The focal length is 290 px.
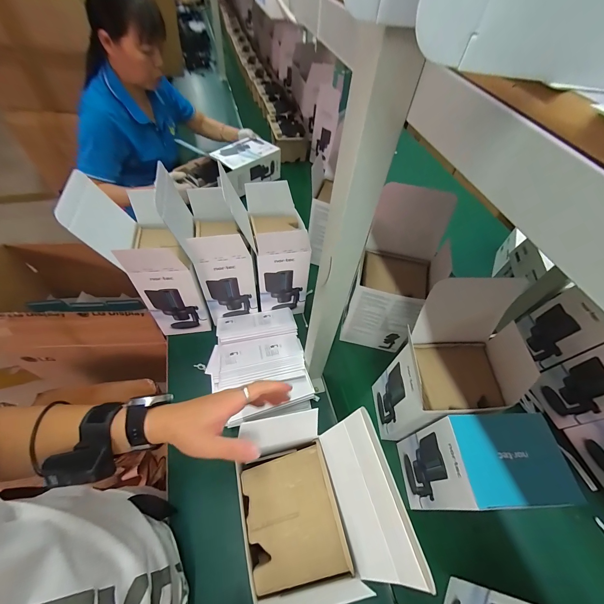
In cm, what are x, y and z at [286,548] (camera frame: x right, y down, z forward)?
(-1.8, 28.3, 32.8)

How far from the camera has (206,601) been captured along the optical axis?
44.6 centimetres

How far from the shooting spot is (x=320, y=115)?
1122 mm

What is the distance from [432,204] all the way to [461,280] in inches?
9.19

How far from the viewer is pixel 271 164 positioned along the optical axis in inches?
42.05

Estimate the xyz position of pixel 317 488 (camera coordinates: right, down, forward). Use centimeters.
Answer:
(1.9, 23.3, 35.7)

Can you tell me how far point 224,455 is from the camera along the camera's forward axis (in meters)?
0.31

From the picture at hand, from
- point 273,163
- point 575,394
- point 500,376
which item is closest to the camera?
point 500,376

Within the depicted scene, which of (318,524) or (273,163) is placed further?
(273,163)

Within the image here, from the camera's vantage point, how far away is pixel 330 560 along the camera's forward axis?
32.1cm

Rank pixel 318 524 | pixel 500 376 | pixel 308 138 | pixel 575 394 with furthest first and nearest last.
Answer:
pixel 308 138 > pixel 575 394 > pixel 500 376 > pixel 318 524

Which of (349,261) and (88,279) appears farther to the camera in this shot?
(88,279)

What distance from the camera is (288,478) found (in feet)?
1.20

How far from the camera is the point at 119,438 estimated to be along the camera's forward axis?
32.6 centimetres

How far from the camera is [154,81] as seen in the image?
82.2 cm

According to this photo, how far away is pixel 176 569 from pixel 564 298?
0.85 metres

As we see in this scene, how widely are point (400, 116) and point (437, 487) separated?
1.688ft

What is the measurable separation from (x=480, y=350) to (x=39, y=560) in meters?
0.60

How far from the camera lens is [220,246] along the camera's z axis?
1.730 ft

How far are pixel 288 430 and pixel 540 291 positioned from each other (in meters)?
0.65

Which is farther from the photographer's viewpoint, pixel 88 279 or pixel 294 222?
pixel 88 279

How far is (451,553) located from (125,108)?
1.40 metres

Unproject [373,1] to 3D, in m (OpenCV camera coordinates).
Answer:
(0.040, -0.167, 0.159)
